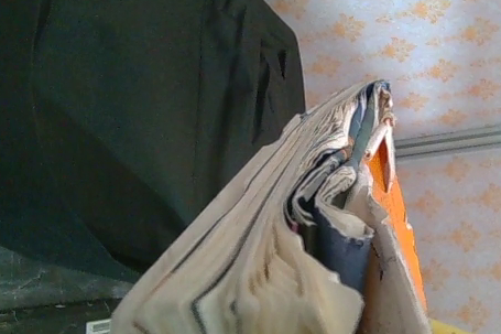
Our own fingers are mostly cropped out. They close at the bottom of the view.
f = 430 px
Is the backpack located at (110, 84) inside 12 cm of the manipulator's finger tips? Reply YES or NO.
NO.
